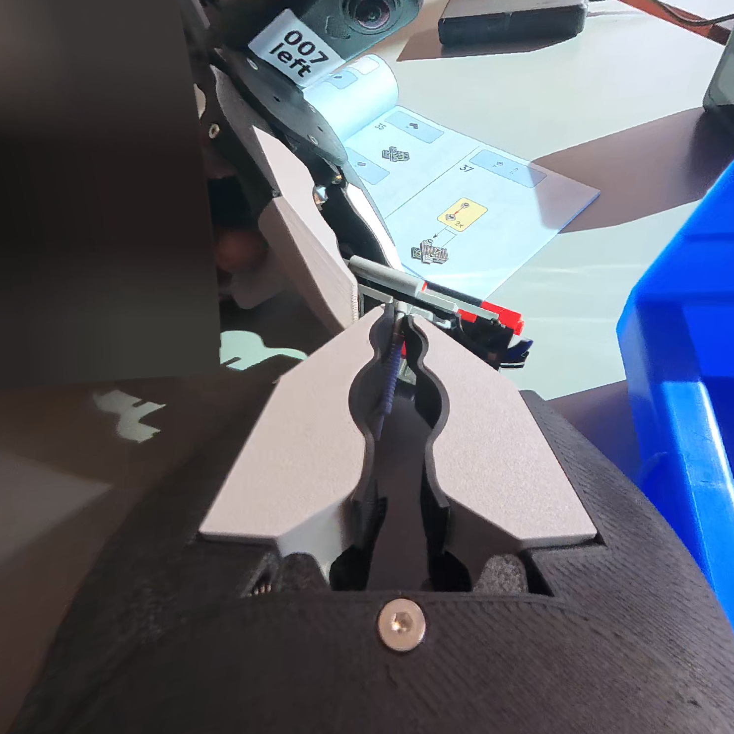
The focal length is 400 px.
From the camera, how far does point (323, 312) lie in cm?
15.2

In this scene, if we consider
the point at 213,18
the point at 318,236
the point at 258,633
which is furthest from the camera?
the point at 213,18

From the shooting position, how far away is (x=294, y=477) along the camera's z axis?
0.249 ft

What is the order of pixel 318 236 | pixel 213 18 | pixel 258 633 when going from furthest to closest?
pixel 213 18 → pixel 318 236 → pixel 258 633

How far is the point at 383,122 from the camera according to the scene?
0.326 meters

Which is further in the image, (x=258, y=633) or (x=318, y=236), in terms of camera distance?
(x=318, y=236)

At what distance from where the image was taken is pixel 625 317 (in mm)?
150

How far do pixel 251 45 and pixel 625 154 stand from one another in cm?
23.2

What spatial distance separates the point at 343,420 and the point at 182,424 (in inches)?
6.72

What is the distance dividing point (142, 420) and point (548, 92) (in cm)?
37.0

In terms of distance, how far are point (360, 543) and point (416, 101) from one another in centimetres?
34.6

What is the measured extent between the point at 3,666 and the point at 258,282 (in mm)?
196

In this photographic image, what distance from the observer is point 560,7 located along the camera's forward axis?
314 mm

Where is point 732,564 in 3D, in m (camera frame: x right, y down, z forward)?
(0.094, 0.051, 0.097)

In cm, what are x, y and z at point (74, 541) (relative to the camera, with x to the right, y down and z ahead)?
(-14.0, 8.4, 21.1)

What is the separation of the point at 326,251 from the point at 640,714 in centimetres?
14.5

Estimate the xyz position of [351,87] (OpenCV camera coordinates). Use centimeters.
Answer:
(-1.2, -21.7, 30.4)

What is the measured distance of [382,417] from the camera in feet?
0.634

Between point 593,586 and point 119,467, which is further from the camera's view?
point 119,467

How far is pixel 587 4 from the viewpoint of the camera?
12.36 inches

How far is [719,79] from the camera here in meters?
0.222

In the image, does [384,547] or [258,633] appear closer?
[258,633]

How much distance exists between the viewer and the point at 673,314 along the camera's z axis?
134 mm
